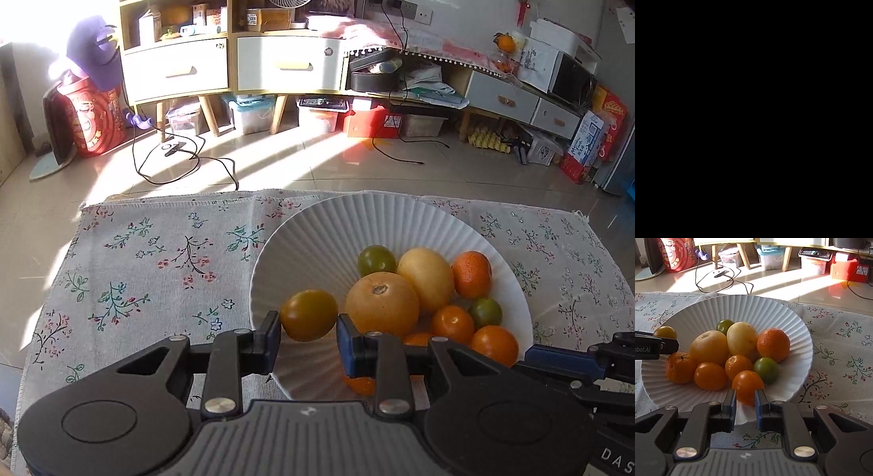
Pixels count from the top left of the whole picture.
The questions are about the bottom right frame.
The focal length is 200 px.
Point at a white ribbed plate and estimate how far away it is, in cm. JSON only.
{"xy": [704, 310], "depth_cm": 30.2}
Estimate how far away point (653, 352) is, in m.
0.153
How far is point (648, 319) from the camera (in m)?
0.350
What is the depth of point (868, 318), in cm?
30.2
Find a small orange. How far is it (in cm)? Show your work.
Pixel: (747, 385)
Endpoints: (739, 401), (754, 372)
Apparent size = sqrt((754 - 739)^2 + (401 - 372)^2) = 33 px
Actual size: about 3.1 cm
Distance from the camera = focal length * actual size / apparent size = 200 * 3.1 / 33 = 18.8 cm
